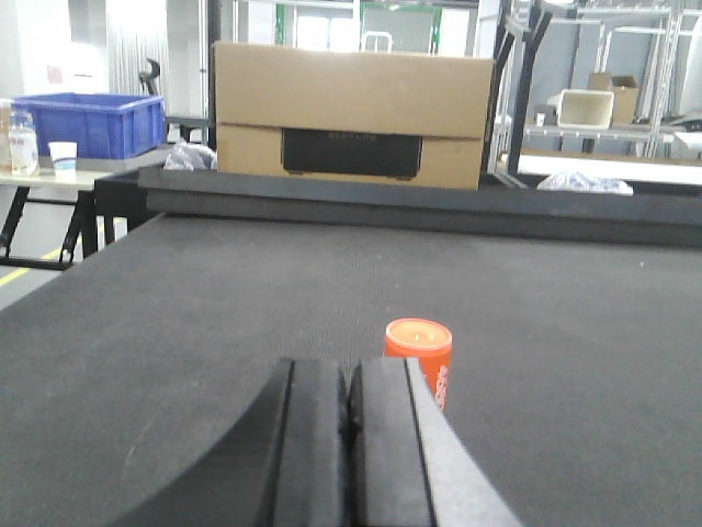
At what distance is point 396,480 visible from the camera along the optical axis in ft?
0.25

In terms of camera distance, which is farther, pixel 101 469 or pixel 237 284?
pixel 237 284

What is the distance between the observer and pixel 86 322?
551mm

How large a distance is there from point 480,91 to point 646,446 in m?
0.65

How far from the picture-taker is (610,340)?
0.57 m

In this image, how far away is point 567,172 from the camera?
68.17 inches

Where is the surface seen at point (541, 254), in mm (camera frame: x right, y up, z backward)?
(310, -18, -858)

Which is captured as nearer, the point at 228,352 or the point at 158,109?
the point at 228,352

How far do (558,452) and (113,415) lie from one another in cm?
32.1

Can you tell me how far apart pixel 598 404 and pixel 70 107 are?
146.5cm

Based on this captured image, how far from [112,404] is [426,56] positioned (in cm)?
73.0

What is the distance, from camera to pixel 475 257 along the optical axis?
0.82 metres

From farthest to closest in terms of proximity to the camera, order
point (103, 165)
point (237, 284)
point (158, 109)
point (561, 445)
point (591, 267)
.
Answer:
point (158, 109) > point (103, 165) > point (591, 267) > point (237, 284) > point (561, 445)

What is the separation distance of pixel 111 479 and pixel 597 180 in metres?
1.66

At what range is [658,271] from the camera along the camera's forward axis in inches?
31.81

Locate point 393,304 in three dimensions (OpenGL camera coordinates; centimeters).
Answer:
(5.7, -7.1, -62.4)

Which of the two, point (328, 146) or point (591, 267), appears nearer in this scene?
point (591, 267)

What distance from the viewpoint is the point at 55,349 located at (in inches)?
19.47

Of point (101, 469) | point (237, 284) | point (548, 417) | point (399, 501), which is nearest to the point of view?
point (399, 501)

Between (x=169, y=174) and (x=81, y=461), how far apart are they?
0.65 metres

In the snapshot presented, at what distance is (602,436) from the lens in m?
0.41

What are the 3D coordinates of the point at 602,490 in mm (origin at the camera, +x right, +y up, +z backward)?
(166, -159, -354)

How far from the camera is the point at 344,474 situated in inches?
3.10
